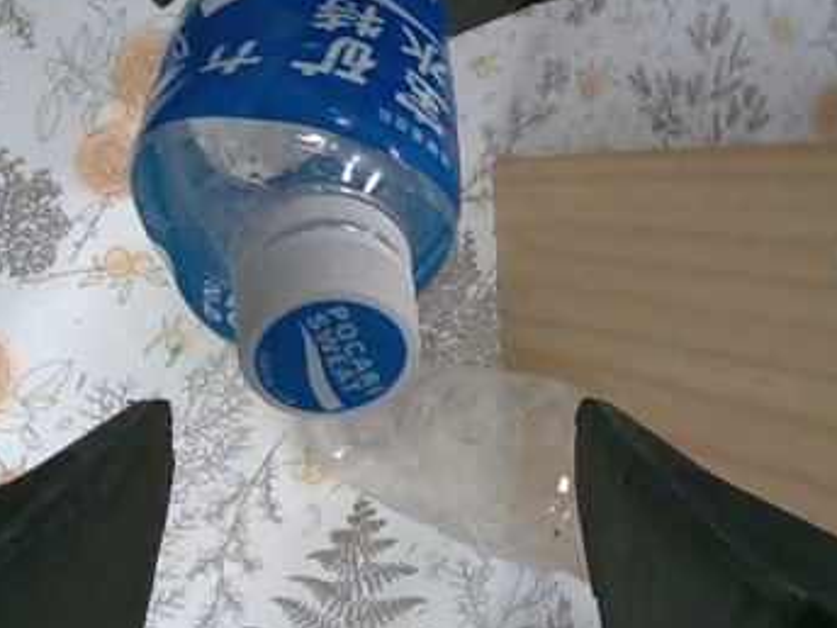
(1) Can you work out the 3D position of the label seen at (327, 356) relative to the camera? Please use x right, y up, z backward and give the numbers in inches.
Solution: -0.4, -0.4, -6.3
(2) If the gripper's fingertips are the origin and the axes are the camera's (x right, y up, z backward), what are the bottle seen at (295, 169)'s coordinates in inches?
Solution: -0.5, 1.6, -0.5
